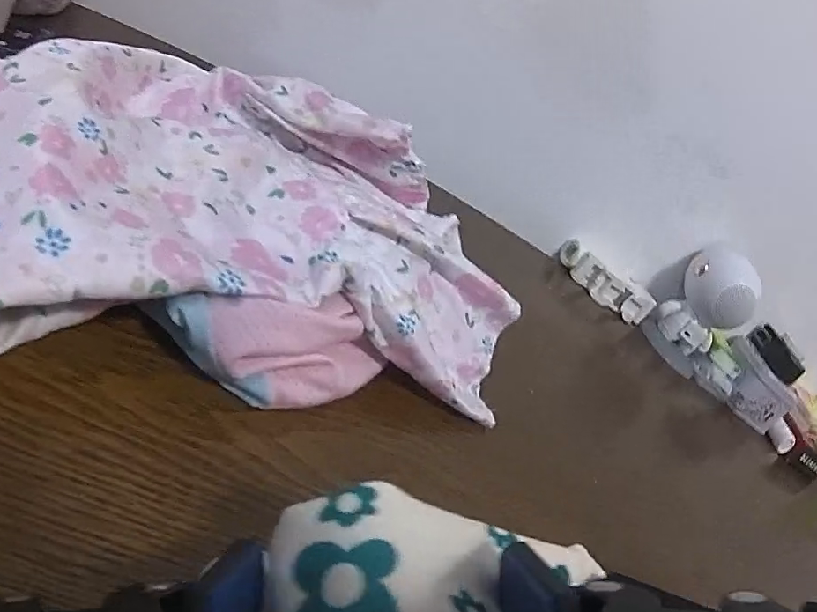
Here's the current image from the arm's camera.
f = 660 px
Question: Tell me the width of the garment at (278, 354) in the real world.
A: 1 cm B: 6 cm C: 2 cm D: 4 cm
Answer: D

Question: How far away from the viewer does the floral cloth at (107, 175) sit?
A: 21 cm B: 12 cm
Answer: A

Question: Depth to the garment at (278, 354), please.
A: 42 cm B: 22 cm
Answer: B

